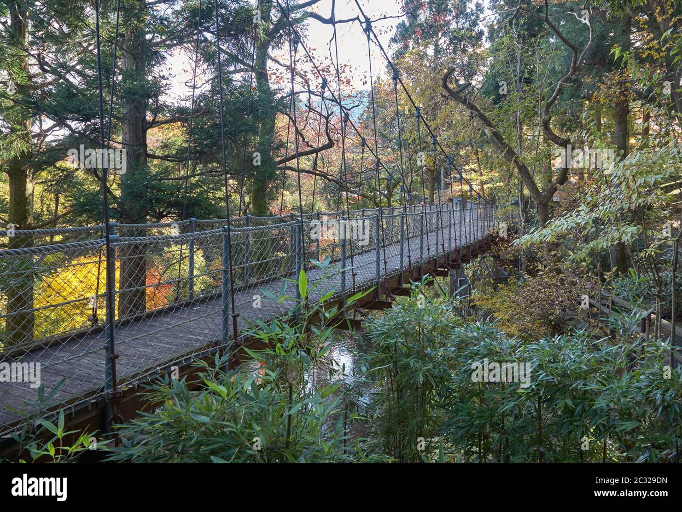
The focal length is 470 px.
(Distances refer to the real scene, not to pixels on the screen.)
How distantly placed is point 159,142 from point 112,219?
6.78 feet

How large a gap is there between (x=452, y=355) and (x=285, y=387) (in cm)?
131

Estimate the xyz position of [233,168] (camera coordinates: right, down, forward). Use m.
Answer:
(-1.33, -1.09, 5.88)

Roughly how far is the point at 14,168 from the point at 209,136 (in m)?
2.14

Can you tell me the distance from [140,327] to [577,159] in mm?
3254

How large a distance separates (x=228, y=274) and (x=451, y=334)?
1.30 metres

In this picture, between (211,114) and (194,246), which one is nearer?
(194,246)

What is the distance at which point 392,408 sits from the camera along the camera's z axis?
267cm

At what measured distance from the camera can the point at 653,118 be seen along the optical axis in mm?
3931

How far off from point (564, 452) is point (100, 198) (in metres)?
4.34

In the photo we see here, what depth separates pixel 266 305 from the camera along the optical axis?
3.08 metres

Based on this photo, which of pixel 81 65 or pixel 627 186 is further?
pixel 81 65

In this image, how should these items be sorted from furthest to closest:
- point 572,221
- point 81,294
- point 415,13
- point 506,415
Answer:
point 415,13, point 81,294, point 572,221, point 506,415

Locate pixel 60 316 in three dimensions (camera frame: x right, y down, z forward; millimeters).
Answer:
(-2219, 481, 3747)

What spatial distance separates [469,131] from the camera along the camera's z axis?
27.3 ft

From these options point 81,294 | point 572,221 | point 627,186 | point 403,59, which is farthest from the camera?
point 403,59

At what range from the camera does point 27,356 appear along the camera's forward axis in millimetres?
2183

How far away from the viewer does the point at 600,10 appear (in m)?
6.67

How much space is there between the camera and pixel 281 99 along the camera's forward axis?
20.6ft

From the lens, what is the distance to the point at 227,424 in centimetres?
121

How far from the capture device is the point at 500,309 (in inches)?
257

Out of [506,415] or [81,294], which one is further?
[81,294]

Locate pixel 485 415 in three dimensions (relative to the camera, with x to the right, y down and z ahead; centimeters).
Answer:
(71, 78, 232)
